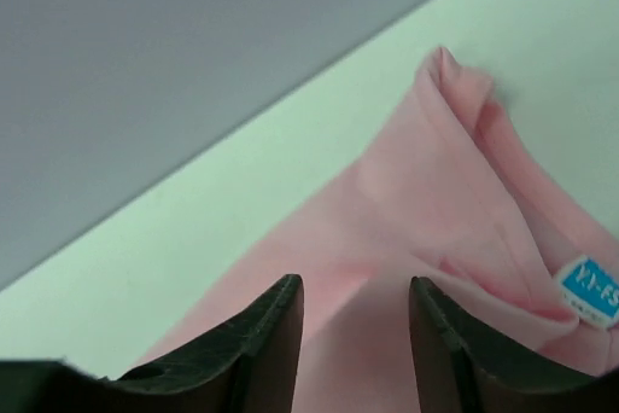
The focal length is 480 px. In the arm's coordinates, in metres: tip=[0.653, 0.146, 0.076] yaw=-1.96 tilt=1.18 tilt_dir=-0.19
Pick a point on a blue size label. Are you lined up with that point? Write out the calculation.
Blue size label: at (593, 292)
Where the gripper would land, going straight down: (409, 296)
Error right in the picture ≈ 0.070 m
Error up in the picture ≈ -0.003 m
Picture right, in the arm's axes = (cos(yaw), sin(yaw)) = (cos(-1.96), sin(-1.96)) = (-0.379, -0.925)
Picture up, in the arm's axes = (-sin(yaw), cos(yaw)) = (0.925, -0.379)
Move = error right × picture right + error up × picture up = 0.070 × (-0.379, -0.925) + (-0.003) × (0.925, -0.379) = (-0.029, -0.064) m
Goal = tip + move = (0.653, 0.146) + (-0.029, -0.064) = (0.624, 0.082) m
Length of the move = √((-0.029)² + (-0.064)²) = 0.070 m
Lined up (within 0.02 m)? 0.070 ≥ 0.02, so no
